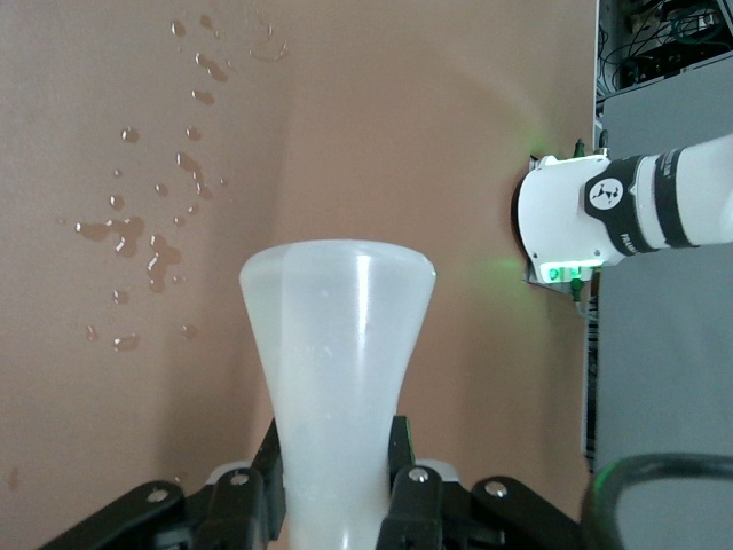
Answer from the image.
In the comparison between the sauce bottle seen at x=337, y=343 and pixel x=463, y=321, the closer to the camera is the sauce bottle seen at x=337, y=343.
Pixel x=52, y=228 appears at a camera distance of 26.9cm.
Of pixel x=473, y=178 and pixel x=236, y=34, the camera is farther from pixel x=473, y=178.
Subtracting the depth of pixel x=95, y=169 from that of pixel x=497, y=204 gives 29.5cm.
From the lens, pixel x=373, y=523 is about 12.5cm away.
